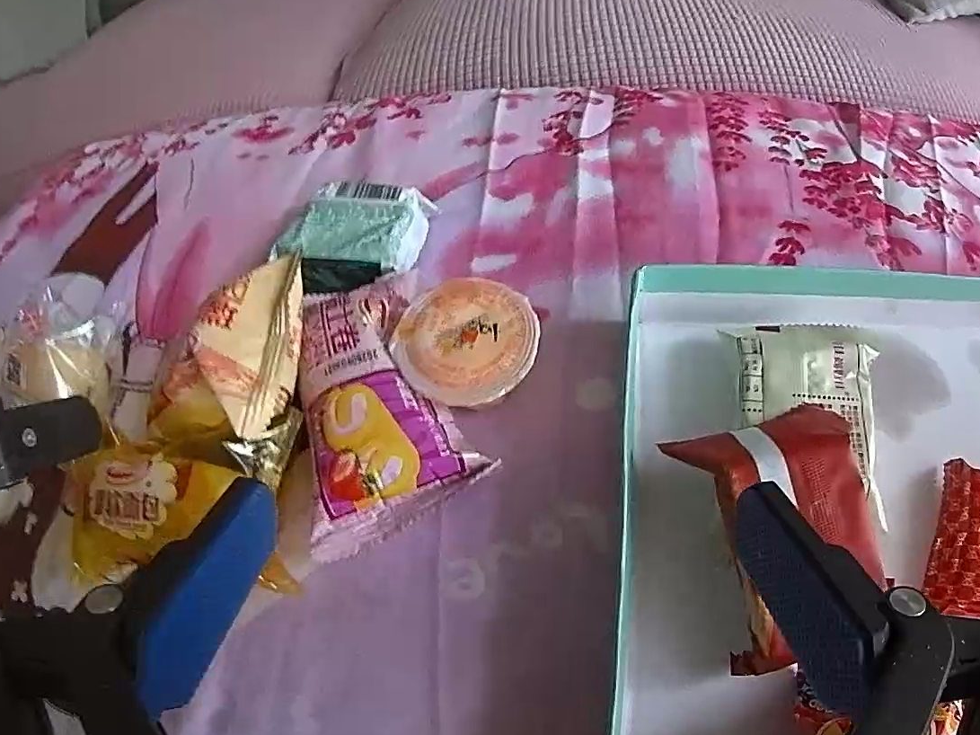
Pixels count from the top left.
**Question:** If the white packet at (805, 380) is nudged a bit to the right in the camera view, does the horizontal gap between it and the jelly cup shrink?
**Answer:** no

**Question:** Suppose a camera move to centre the teal-rimmed box at (878, 283) is too large. Which side of centre will the teal-rimmed box at (878, 283) end up on, right or left?
**Answer:** left

**Question:** From the camera's view, which side of the white packet at (805, 380) should I push, right or left, to slide it toward the jelly cup?
**Answer:** right

**Question:** On a centred gripper, which side is a bumper pad against the teal-rimmed box at (878, 283) least needed, left or right?
**Answer:** left

**Question:** Is the golden packet at (258, 353)'s pixel x-coordinate greater than half the image width?
**Answer:** no

